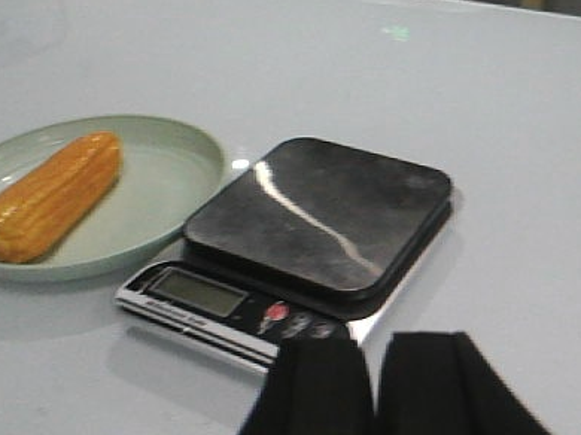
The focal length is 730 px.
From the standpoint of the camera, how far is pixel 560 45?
759 millimetres

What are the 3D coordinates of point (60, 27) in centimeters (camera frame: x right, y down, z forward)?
(-26.4, -22.0, 87.4)

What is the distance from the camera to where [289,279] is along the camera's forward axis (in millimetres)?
417

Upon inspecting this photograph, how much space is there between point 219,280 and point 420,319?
120mm

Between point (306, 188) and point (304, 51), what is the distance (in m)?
0.337

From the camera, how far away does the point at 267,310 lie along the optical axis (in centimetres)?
41.1

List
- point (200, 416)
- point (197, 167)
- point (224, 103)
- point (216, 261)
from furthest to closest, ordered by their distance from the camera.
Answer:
point (224, 103), point (197, 167), point (216, 261), point (200, 416)

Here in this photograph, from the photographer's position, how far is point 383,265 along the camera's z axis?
0.413 m

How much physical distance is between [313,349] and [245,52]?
705 millimetres

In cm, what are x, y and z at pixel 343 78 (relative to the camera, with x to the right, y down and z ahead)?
(5.2, -13.8, 72.0)

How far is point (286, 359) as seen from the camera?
4.26 inches

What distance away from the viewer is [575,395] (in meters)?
0.378

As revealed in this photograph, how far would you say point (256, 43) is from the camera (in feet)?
2.641

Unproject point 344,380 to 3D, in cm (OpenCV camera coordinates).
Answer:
(0.8, 2.2, 10.1)

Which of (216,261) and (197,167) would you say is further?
(197,167)

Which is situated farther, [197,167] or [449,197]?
[197,167]

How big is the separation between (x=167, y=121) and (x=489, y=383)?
0.527m

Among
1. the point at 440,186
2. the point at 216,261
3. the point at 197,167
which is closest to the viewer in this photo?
the point at 216,261

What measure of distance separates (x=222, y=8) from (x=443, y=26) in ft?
0.899

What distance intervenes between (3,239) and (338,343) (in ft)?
1.314

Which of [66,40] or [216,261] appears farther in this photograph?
[66,40]

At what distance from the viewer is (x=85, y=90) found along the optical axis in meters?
0.728

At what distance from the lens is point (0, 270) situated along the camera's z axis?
461 millimetres
